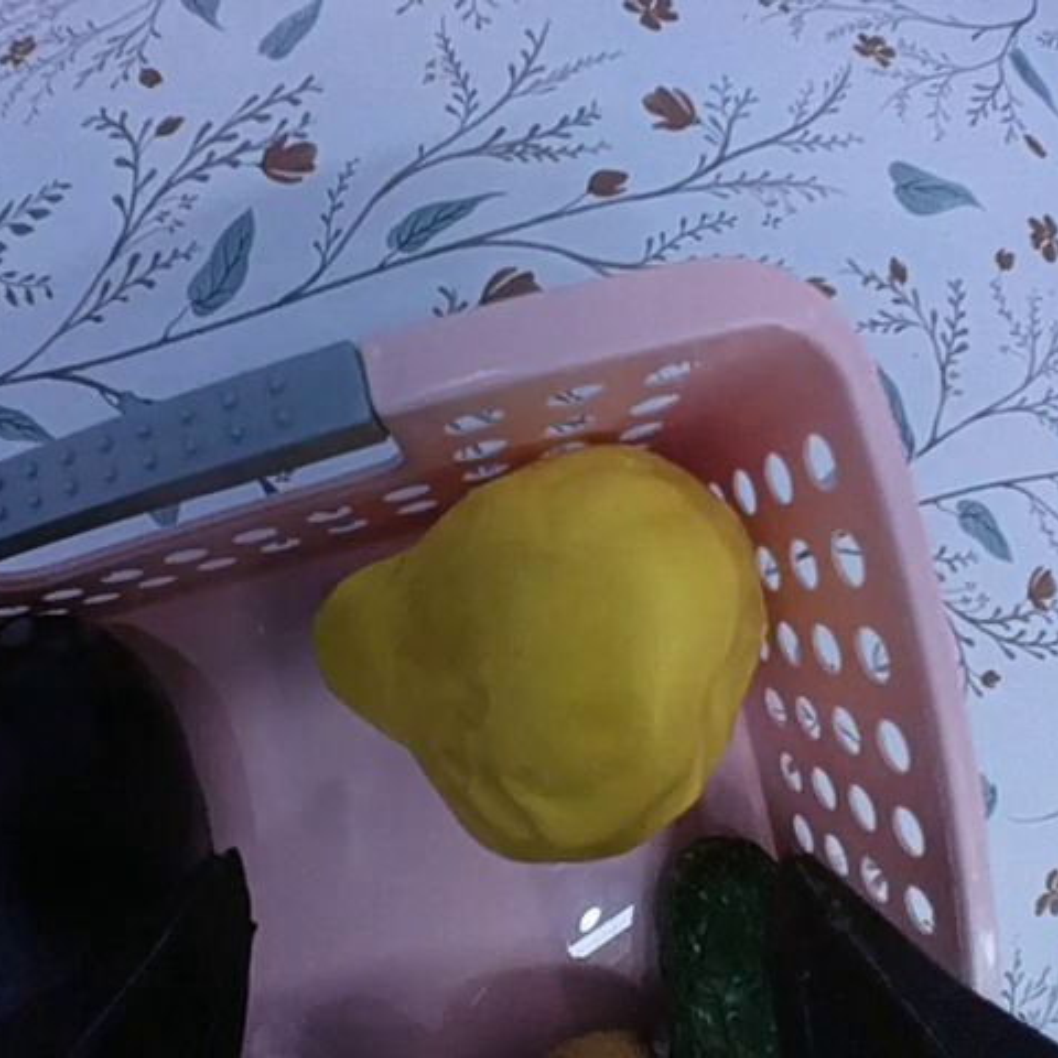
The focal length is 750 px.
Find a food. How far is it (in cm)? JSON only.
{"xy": [560, 644], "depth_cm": 10.2}
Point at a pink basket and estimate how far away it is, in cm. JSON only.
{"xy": [408, 942], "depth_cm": 16.0}
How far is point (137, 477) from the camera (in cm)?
9.0
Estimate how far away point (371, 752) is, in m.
0.165
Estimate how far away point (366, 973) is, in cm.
15.9
